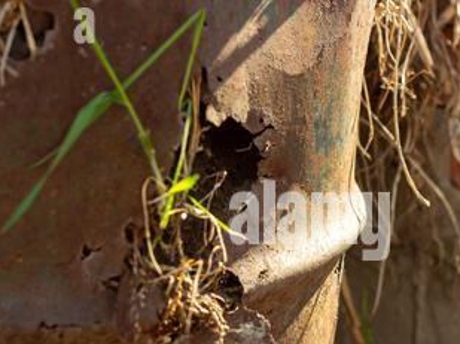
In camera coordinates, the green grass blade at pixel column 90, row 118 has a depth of 1127mm.
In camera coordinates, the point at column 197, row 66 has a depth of 1165mm.
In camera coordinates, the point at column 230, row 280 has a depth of 1212mm.
